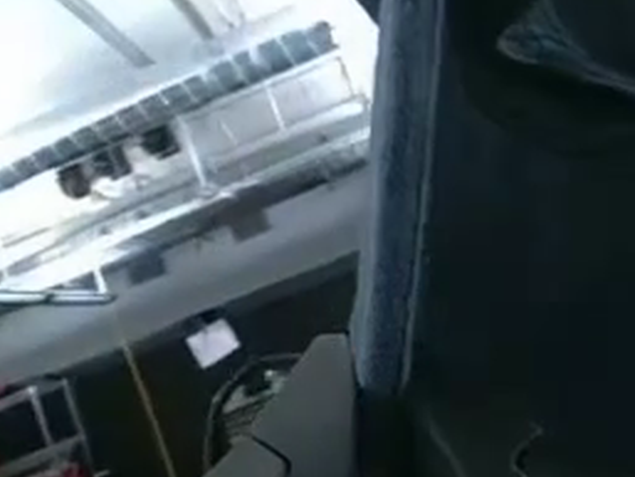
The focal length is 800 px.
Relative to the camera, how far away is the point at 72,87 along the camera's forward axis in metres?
4.111

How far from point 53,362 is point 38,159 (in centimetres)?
149.2

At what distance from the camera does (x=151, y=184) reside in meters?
4.990

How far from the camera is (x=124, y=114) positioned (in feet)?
14.339

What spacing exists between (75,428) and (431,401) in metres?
5.366

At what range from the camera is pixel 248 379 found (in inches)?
201.34

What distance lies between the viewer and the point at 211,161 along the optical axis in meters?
4.936

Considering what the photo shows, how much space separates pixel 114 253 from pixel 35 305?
0.664m

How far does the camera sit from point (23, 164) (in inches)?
174.35

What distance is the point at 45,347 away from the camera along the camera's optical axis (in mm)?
5267

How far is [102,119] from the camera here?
434.0 cm

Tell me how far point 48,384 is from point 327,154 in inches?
92.75

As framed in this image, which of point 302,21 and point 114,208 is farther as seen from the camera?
point 114,208

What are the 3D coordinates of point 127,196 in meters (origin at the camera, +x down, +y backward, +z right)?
(-0.265, -5.029, -1.207)

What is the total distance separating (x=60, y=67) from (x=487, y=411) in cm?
412.9

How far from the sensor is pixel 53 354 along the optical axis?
17.196ft

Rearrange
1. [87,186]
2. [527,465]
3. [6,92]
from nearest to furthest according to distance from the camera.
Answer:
1. [527,465]
2. [6,92]
3. [87,186]

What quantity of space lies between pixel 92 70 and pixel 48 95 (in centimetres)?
27.0

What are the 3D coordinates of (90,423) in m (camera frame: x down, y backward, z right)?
(1.183, -5.067, -1.457)

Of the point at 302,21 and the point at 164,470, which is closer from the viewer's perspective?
the point at 302,21

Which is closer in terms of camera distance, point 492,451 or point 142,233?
point 492,451

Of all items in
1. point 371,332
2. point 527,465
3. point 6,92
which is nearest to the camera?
point 527,465

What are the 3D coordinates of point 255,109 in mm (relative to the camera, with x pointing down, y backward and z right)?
(-785, -4892, -383)
